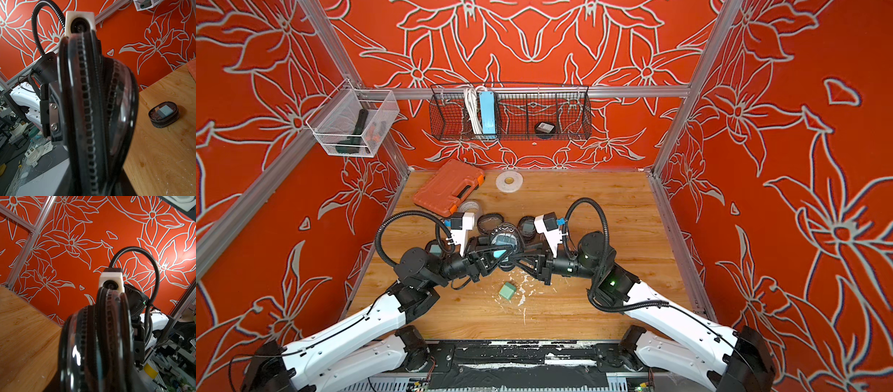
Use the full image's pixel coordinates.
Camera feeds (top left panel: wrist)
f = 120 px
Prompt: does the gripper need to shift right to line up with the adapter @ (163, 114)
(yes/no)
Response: yes

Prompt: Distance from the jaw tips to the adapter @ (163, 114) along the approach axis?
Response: 30.3 centimeters

